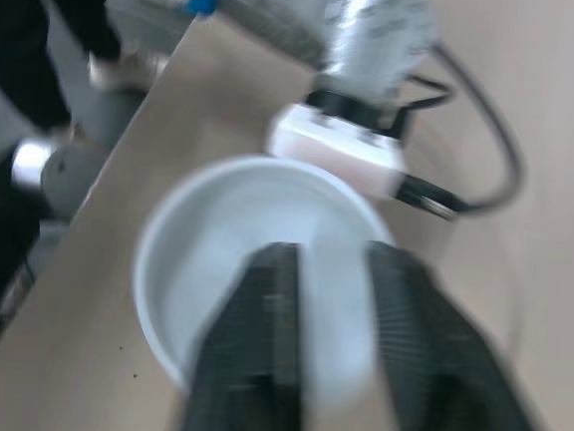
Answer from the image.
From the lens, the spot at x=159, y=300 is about 0.098 meters away.
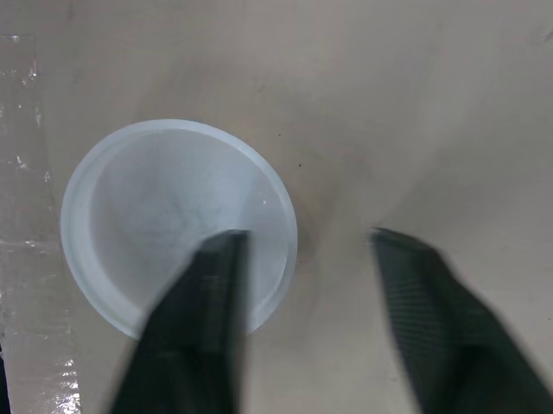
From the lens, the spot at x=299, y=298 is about 0.099 meters away.
